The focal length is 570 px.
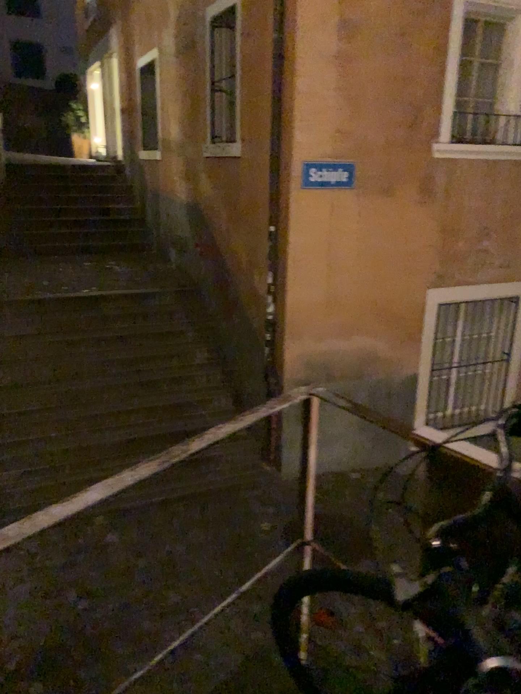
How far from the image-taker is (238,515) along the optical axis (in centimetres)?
497

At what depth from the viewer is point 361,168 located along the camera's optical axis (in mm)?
4906

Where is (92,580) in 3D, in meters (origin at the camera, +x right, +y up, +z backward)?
(-1.18, -1.70, -4.05)

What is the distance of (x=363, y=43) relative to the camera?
459cm

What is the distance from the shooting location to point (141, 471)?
105cm

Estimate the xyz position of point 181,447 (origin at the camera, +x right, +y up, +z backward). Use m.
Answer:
(-0.16, -0.22, -1.15)

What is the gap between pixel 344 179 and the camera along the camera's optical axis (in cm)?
488

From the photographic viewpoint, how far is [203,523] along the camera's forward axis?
4.82m

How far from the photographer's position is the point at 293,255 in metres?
5.00

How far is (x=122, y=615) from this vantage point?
376 centimetres

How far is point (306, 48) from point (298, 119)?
1.71 ft

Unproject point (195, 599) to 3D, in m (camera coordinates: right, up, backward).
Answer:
(-0.44, -1.80, -3.97)

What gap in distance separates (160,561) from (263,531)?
2.92 feet

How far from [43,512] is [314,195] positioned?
4.31 metres

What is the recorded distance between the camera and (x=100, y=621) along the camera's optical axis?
370 centimetres
